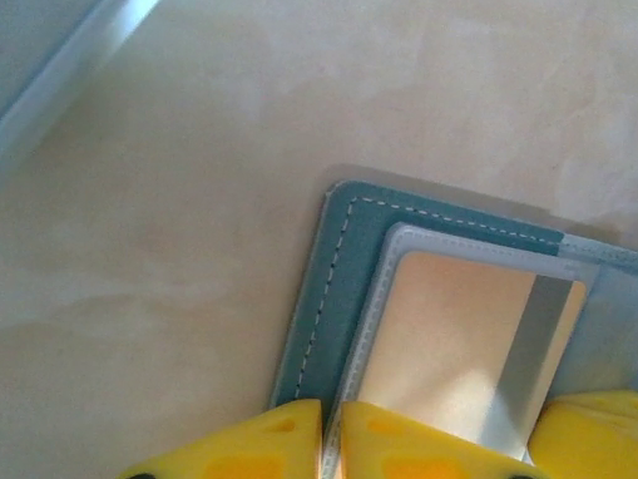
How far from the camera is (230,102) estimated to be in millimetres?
74

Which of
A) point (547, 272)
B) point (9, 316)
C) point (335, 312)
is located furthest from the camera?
point (547, 272)

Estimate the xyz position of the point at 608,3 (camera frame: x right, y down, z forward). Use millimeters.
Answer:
(60, -49, 100)

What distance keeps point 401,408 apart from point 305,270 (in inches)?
1.59

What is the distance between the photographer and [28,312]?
0.071m

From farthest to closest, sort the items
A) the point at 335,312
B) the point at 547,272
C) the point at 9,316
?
the point at 547,272 → the point at 335,312 → the point at 9,316

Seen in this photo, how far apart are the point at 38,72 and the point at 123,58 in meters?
0.019

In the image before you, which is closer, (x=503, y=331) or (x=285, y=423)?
(x=285, y=423)

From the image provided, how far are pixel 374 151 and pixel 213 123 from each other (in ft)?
0.094

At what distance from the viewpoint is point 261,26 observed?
7.3 centimetres

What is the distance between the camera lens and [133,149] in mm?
70

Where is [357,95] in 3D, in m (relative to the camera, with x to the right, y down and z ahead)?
(0.007, -0.024, 0.083)

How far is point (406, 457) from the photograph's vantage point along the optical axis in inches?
2.74

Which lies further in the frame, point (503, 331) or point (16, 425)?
point (503, 331)

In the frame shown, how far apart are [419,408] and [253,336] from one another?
44 mm

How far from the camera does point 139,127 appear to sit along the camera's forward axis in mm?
70

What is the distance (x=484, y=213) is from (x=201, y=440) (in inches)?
2.72

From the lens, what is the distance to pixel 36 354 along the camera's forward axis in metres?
0.073

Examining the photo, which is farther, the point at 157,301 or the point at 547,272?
the point at 547,272

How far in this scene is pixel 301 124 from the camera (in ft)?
0.262

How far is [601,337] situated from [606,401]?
1.7 centimetres

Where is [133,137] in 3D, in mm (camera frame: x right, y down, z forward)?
(-26, -14, 70)

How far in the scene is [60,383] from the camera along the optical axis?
7.5 cm
